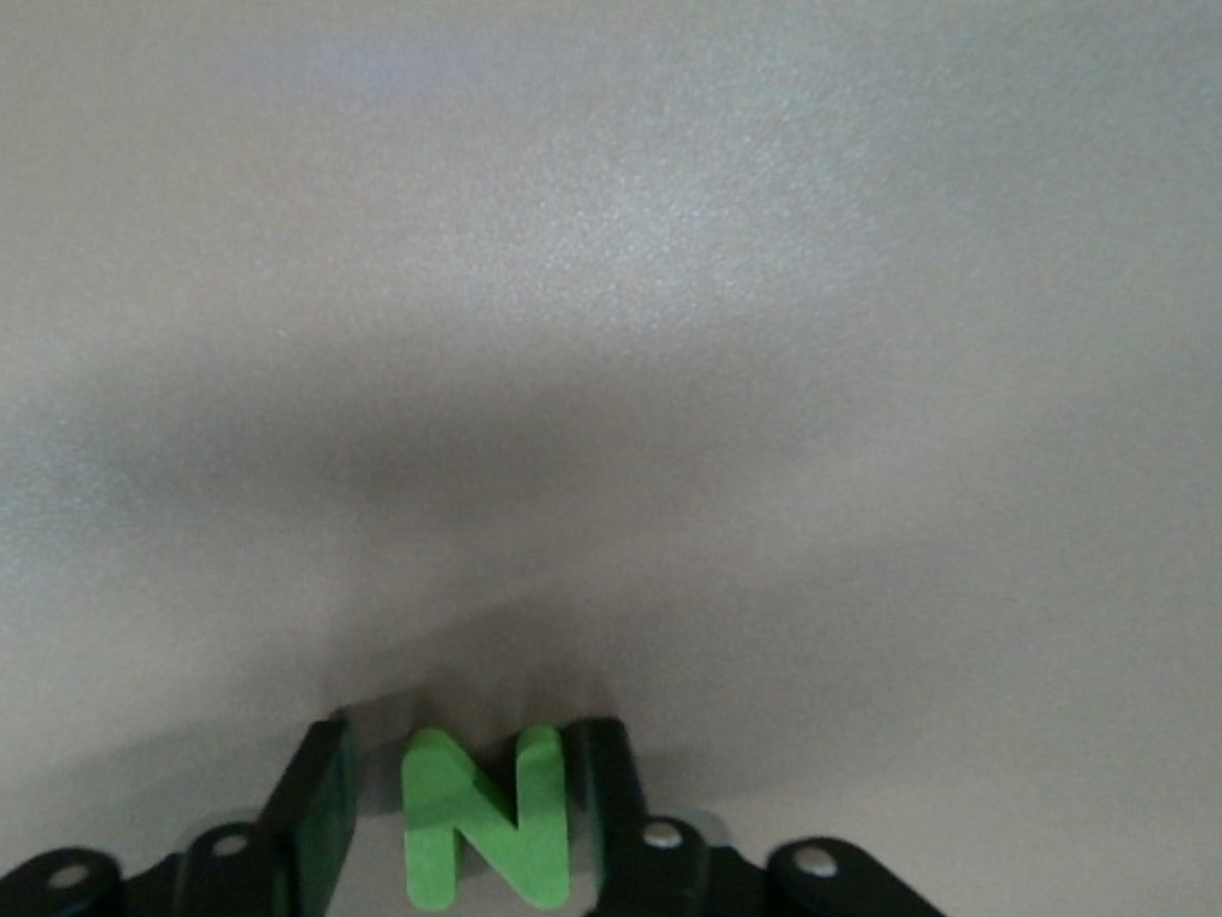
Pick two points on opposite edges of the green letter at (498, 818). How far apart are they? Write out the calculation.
Actual size ≈ 2.8 cm
Edges: (406, 822), (566, 816)
Apparent size = sqrt((566 - 406)^2 + (822 - 816)^2) = 160 px
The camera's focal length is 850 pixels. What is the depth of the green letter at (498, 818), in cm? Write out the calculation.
Distance from the camera = focal length * actual size / apparent size = 850 * 2.8 / 160 = 14.9 cm
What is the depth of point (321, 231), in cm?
14.2
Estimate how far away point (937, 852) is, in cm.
15.3
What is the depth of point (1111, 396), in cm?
14.2
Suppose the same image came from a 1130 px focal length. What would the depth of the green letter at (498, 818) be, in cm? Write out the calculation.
Distance from the camera = focal length * actual size / apparent size = 1130 * 2.8 / 160 = 19.8 cm
